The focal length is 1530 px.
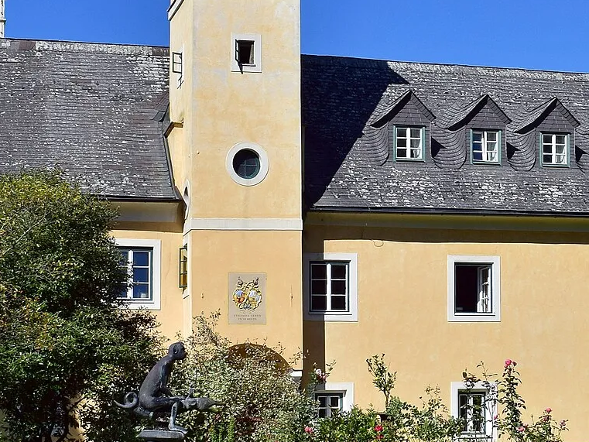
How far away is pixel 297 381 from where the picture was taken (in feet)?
93.1

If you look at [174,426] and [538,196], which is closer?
[174,426]

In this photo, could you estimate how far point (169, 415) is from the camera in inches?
602

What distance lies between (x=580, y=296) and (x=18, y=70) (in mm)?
12869

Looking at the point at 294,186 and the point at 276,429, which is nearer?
the point at 276,429

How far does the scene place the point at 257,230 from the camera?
98.0ft

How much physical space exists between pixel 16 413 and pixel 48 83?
8.62 metres

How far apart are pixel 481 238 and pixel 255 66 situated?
602 centimetres

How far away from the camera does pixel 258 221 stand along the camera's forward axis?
29919 mm

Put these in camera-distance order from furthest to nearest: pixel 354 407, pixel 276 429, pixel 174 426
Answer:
pixel 354 407 > pixel 276 429 > pixel 174 426

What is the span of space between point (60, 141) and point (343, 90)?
245 inches

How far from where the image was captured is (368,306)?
1235 inches

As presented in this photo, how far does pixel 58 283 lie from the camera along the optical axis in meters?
26.5

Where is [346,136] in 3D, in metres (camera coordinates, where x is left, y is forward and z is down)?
(-1.10, 32.61, -1.79)

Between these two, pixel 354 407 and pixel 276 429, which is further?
pixel 354 407

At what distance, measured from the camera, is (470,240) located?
31.9 m

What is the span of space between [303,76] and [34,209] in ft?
28.6

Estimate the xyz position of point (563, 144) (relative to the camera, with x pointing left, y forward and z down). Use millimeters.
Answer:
(-5926, 33561, -1687)

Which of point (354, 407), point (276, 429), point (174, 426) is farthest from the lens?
point (354, 407)

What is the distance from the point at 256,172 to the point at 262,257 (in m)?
1.66

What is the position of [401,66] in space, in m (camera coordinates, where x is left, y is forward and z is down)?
(-2.45, 35.20, -3.54)

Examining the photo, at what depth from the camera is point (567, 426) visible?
31703 millimetres

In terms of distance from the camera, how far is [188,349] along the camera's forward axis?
2833 cm
